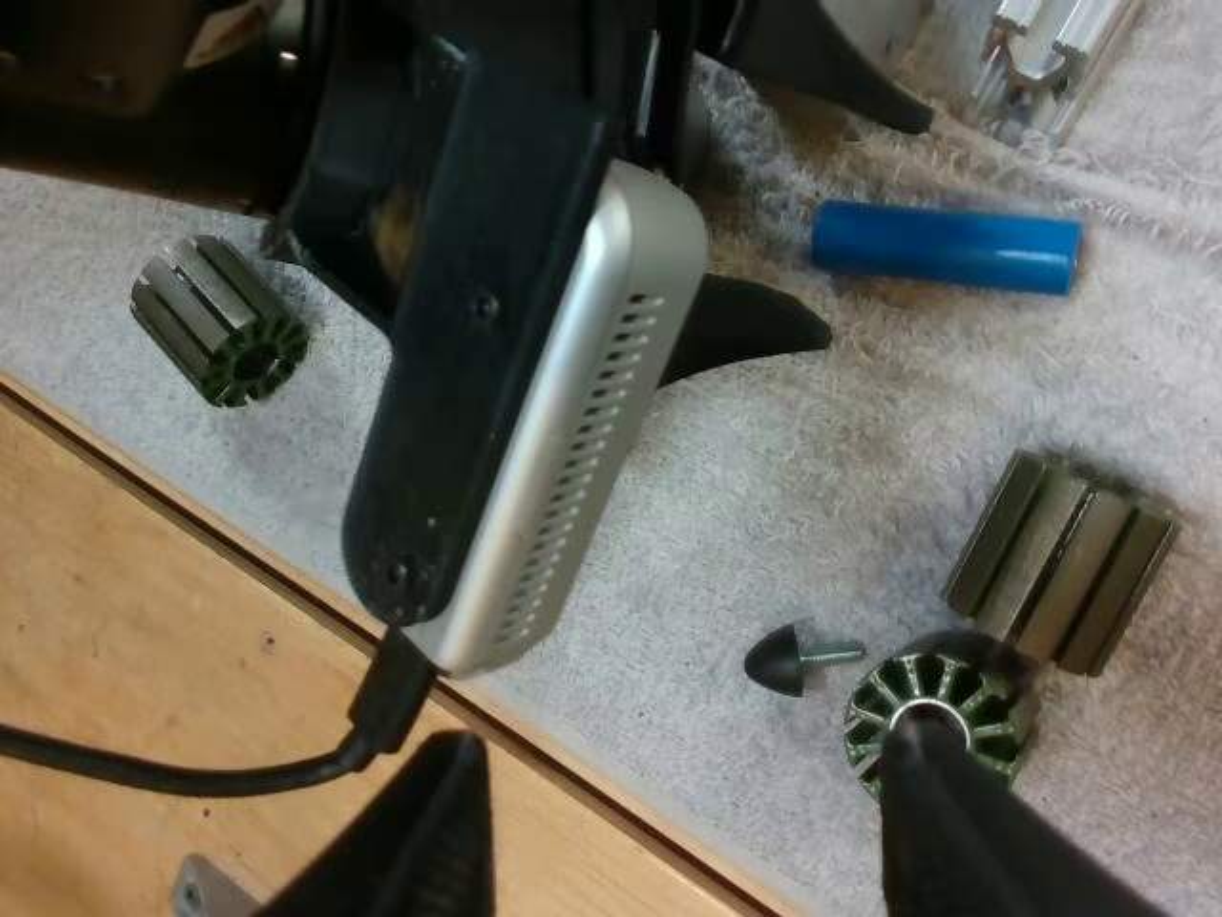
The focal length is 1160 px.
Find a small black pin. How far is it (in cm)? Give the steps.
Position in the image: (783, 660)
Endpoints: (784, 626), (813, 673)
Span in the image = sqrt((813 - 784)**2 + (673 - 626)**2) = 55 px
Real span ~ 1.5 cm
Distance = focal length * real span / span in the image = 1160 * 1.5 / 55 = 31.6 cm
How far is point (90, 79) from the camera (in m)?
0.152
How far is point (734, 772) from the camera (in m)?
0.331
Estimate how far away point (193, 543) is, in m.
0.417
